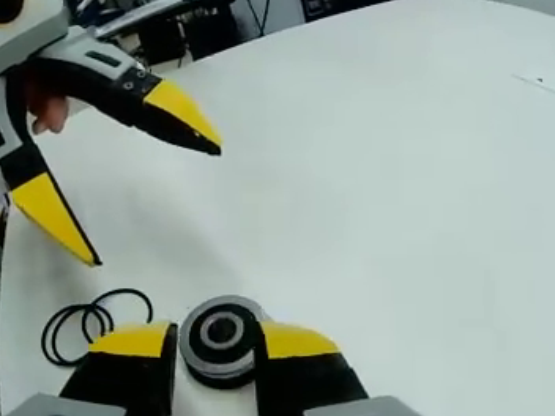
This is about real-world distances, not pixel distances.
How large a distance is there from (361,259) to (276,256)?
4.9cm

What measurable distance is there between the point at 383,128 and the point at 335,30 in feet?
1.24

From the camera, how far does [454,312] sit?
0.15m

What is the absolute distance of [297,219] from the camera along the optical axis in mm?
215

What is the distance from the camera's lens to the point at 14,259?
0.702 ft

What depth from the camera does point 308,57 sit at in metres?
0.46

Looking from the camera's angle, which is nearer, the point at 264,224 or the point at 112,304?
the point at 112,304

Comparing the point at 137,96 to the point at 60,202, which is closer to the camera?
the point at 60,202

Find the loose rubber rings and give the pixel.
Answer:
(96, 325)

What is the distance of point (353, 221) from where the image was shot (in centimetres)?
20.5

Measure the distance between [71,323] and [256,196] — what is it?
15.1 cm

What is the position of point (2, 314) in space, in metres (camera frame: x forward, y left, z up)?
(0.170, 0.187, -0.085)

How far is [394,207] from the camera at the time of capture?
209 mm

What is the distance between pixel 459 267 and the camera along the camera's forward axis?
16.6 cm

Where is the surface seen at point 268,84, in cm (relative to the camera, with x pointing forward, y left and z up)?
(39.6, 0.7, 15.3)

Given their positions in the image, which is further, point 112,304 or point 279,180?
point 279,180

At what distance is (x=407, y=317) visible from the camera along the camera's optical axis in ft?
0.50
